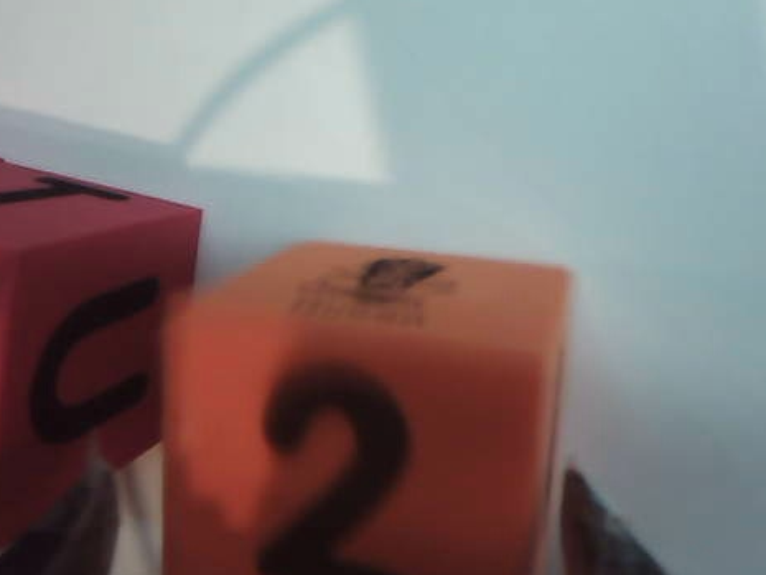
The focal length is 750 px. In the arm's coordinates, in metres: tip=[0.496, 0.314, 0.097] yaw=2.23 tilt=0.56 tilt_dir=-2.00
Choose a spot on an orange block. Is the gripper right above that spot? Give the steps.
Orange block: at (366, 414)
Where the gripper would land: (336, 486)
Gap right in the picture ~ 0.004 m
Gap up in the picture ~ 0.011 m
Picture right, in the arm's axes = (cos(yaw), sin(yaw)) = (cos(2.23), sin(2.23)) = (-0.612, 0.790)
Picture up, in the arm's axes = (-sin(yaw), cos(yaw)) = (-0.790, -0.612)
Move = gap right * picture right + gap up * picture up = 0.004 * (-0.612, 0.790) + 0.011 * (-0.790, -0.612) = (-0.011, -0.004) m
Target = tip + move = (0.496, 0.314) + (-0.011, -0.004) = (0.485, 0.310) m
Distance to move = sqrt((-0.011)**2 + (-0.004)**2) = 0.012 m
Lined up (within 0.02 m)? 0.012 < 0.02, so yes
